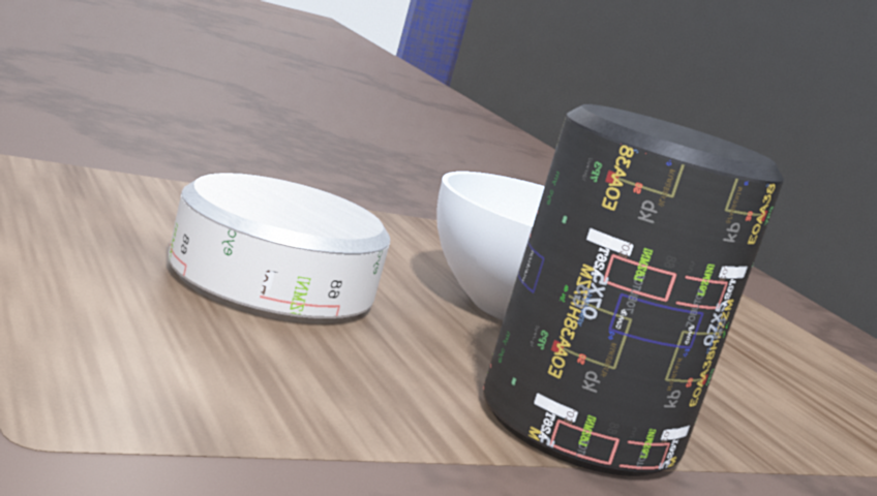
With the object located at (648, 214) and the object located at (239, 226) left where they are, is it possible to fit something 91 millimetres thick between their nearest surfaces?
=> No.
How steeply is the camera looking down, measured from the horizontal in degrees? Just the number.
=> 15
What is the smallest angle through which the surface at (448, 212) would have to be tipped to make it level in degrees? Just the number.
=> 82
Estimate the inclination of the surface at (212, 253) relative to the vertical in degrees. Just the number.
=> 0
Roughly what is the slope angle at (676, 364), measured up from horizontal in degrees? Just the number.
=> 90
